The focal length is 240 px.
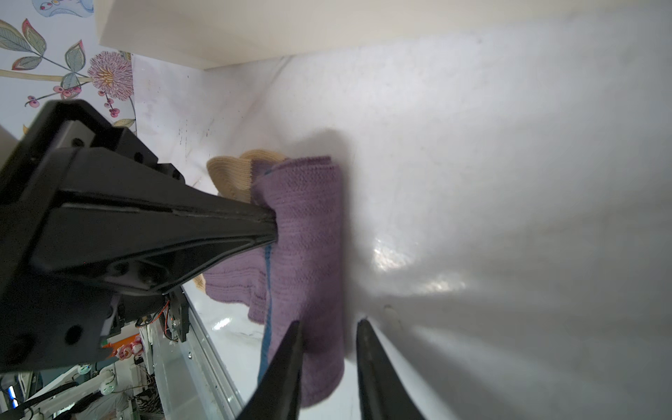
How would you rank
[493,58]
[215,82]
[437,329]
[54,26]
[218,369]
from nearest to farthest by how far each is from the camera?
[493,58]
[437,329]
[215,82]
[218,369]
[54,26]

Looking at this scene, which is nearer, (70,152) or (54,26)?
(70,152)

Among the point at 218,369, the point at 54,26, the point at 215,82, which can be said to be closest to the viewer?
the point at 215,82

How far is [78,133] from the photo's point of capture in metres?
0.102

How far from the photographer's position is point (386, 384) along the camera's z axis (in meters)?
0.063

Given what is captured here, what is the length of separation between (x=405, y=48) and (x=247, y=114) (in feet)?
0.374

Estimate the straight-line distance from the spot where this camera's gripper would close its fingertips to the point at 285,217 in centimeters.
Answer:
4.7

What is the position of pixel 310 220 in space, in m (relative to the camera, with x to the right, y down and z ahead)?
(-0.007, 0.008, 0.092)

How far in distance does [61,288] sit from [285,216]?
8.1 centimetres

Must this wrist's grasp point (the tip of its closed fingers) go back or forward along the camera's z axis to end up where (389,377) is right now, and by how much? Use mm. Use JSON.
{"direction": "back", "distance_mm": 30}

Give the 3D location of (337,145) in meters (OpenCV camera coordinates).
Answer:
(0.004, -0.022, 0.103)

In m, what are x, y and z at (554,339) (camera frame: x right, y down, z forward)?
(0.058, 0.034, 0.060)

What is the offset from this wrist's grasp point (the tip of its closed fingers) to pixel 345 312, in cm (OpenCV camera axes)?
(0.9, 0.1, 1.9)

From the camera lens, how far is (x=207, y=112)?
0.693ft

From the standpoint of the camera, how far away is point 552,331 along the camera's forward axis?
0.061 metres

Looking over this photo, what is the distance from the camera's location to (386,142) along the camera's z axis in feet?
0.283

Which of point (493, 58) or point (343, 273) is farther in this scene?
point (343, 273)

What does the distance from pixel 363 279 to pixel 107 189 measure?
10.2 cm

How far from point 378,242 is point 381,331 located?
0.036 meters

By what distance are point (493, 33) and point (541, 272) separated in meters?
0.059

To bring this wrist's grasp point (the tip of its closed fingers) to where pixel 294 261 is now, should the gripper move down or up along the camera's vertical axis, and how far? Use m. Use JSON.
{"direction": "up", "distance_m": 0.027}

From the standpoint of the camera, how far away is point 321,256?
9.4 centimetres

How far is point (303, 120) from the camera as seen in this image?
11.7cm

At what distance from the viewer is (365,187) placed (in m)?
0.096

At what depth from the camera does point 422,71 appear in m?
0.074

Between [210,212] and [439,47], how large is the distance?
9.7 centimetres

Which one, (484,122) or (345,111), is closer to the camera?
(484,122)
